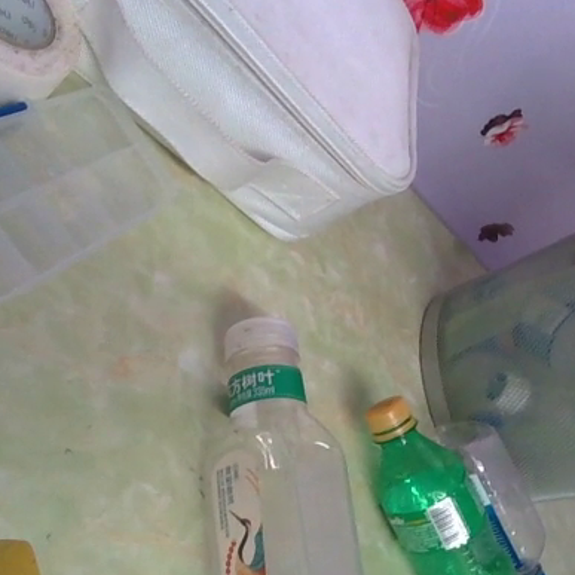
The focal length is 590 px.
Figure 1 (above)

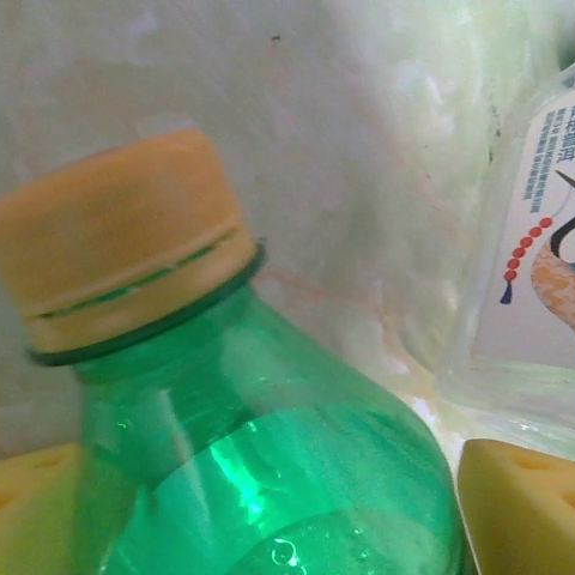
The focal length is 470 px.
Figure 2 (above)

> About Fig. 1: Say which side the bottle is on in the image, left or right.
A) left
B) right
B
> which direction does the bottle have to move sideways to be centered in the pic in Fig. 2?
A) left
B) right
A
